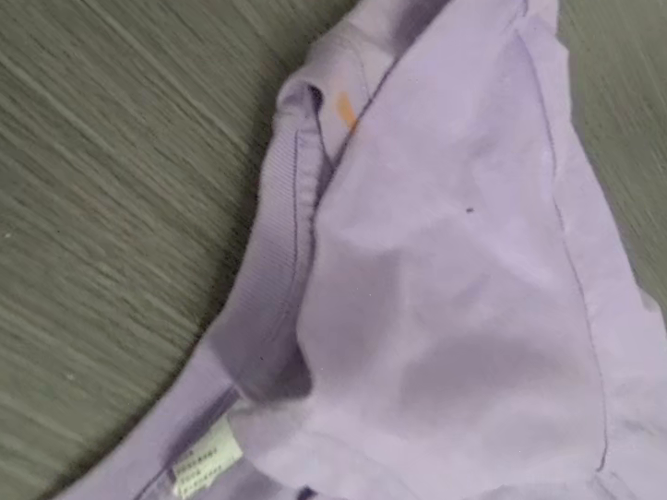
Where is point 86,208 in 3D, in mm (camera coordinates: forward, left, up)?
(152, 63, 10)

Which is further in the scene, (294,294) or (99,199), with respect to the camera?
(294,294)

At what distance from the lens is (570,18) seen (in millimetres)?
278

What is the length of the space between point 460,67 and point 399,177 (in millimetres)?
41

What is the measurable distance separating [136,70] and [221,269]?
0.06m

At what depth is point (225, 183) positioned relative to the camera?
0.18 m

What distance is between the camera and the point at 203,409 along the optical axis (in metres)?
0.18

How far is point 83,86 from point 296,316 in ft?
0.29

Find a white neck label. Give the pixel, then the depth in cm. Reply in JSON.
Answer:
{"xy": [203, 470], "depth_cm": 17.7}

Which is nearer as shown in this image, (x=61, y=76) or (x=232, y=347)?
(x=61, y=76)

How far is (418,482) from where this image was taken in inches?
7.91

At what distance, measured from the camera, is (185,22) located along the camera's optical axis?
166 millimetres

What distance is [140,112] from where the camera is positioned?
6.28 inches

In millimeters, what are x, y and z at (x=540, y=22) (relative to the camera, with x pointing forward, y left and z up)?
(231, -73, 76)

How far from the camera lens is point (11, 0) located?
13.8 cm

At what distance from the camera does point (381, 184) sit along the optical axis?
0.679 ft

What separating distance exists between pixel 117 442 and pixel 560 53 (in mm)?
202
